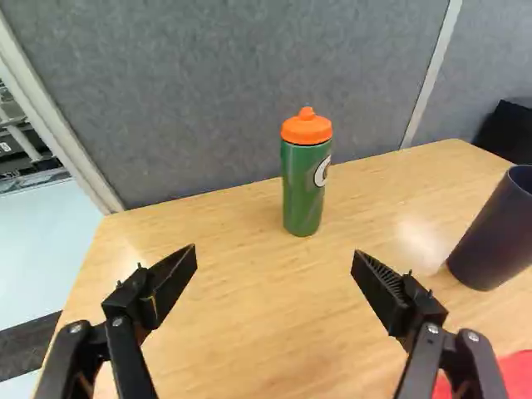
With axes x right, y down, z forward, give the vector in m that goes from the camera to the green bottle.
0.047, -0.044, 0.286
